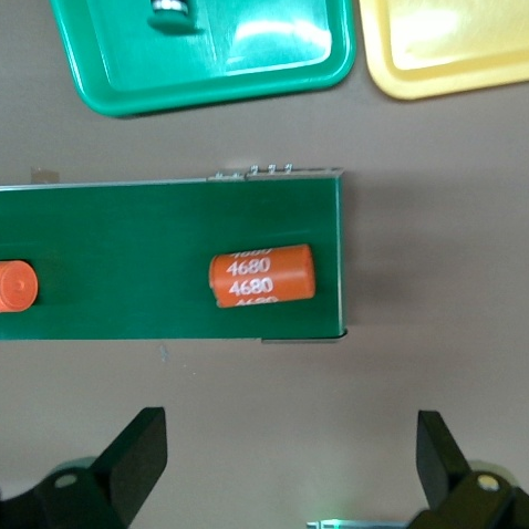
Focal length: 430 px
To get the green tray at (x=120, y=255) over to the orange cylinder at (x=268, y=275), would it have to go right or left in the image?
Right.
Consider the yellow tray at (x=429, y=47). Is the green tray at (x=120, y=255) to its right or its left in the image?
Left.
Image-space vertical direction needed to move the yellow tray at (x=429, y=47) onto the orange cylinder: up or down?
Down.
In the image, to move the yellow tray at (x=429, y=47) to the green tray at (x=120, y=255), is the direction down or up?
Down.
Is the width of the orange cylinder shorter than 4 inches?
Yes.
